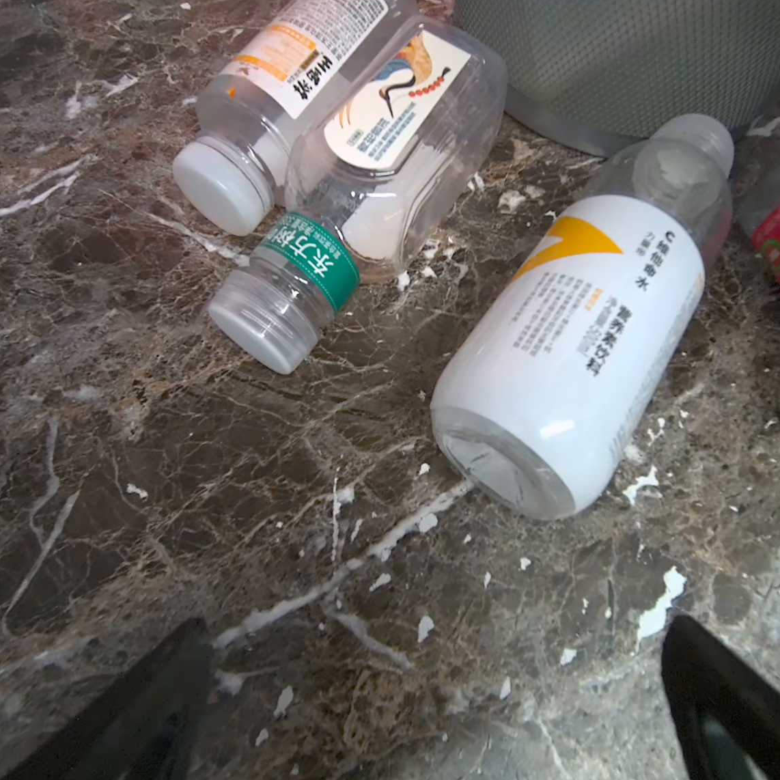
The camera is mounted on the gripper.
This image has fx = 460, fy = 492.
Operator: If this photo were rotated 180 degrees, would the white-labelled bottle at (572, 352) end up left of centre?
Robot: yes
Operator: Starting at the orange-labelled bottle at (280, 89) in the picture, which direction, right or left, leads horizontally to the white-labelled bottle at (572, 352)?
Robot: right
